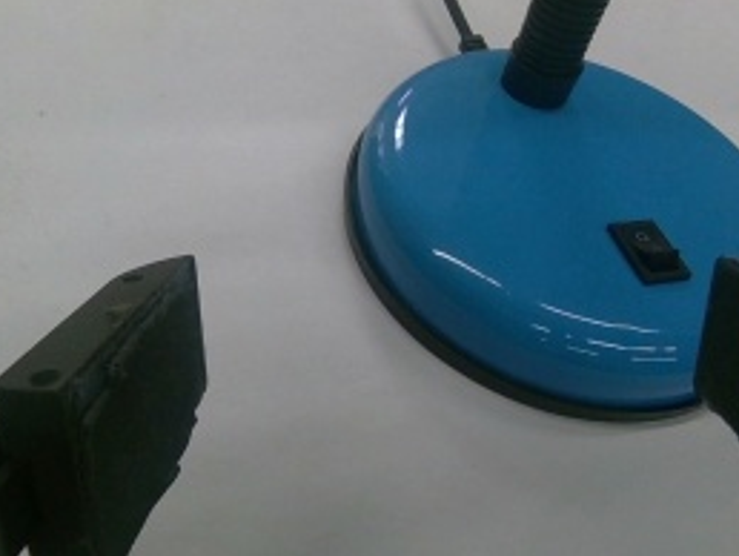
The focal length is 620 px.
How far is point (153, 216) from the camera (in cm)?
18.2
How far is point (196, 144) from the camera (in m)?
0.203
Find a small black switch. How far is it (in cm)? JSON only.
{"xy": [654, 259], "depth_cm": 16.5}
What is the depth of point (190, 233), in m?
0.180
